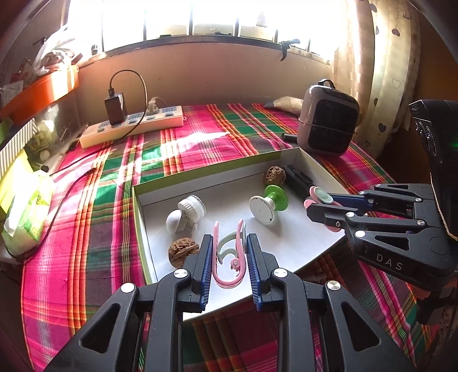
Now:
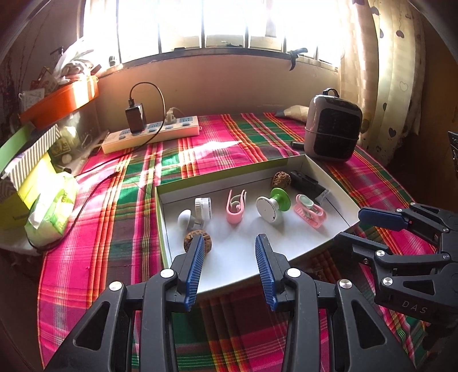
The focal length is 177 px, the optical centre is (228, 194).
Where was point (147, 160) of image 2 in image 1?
[126, 154]
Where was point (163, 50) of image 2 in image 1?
[148, 37]
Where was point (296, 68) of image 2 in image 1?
[287, 59]
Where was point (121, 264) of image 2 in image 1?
[99, 275]
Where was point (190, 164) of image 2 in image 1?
[174, 157]
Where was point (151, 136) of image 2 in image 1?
[131, 128]
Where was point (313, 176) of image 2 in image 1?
[308, 172]
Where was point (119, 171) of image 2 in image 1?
[97, 167]
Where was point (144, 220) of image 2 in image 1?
[122, 223]
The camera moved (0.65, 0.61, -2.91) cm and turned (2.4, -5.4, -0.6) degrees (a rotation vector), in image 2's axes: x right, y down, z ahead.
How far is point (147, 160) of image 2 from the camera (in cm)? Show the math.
In image 1: (126, 154)
Lens distortion: too large to triangulate
Depth ≈ 32.3 cm
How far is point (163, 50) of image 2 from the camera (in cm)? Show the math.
In image 1: (148, 37)
Lens distortion: too large to triangulate
Depth ≈ 38.5 cm
